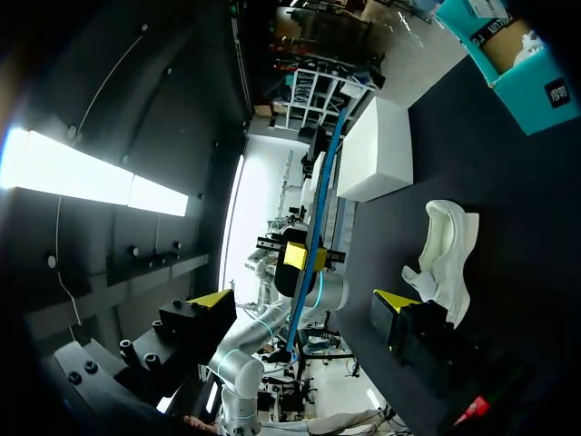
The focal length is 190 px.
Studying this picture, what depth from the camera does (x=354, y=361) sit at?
1894 mm

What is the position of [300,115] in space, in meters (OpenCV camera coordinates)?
(-0.113, -2.839, 4.468)

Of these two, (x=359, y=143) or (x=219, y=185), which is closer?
(x=359, y=143)

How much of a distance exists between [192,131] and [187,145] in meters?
0.324

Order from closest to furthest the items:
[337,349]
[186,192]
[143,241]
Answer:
[337,349] → [143,241] → [186,192]

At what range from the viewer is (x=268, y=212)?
4795 millimetres

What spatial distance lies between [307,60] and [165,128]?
262.5cm

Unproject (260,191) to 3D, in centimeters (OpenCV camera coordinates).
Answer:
(-114.8, -83.9, 482.0)

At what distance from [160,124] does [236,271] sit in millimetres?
3906

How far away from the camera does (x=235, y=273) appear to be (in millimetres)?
4724

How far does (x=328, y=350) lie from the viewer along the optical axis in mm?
2557

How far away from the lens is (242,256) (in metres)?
4.746

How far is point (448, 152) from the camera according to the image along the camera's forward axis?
358mm

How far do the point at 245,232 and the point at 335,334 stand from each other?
3.612 metres

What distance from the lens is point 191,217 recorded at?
406.3 cm

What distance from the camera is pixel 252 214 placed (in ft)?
15.730

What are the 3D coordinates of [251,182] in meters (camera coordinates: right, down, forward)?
(-1.383, -1.094, 4.832)

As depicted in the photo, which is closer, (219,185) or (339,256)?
(339,256)

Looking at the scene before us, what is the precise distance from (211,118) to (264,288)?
4.157 metres

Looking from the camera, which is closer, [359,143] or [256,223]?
[359,143]

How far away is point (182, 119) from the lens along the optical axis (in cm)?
266.0

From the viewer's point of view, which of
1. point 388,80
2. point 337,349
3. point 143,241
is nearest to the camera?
point 337,349

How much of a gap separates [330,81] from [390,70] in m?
1.437
